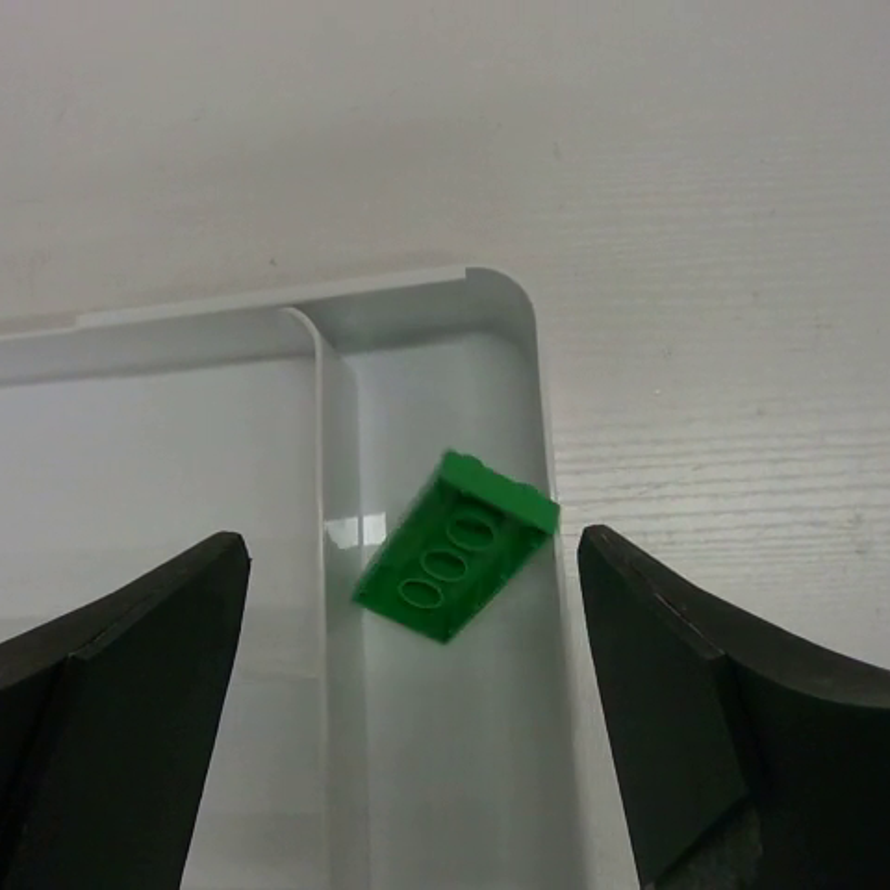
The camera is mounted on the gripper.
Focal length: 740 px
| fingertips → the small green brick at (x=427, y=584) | 5.0 cm. |
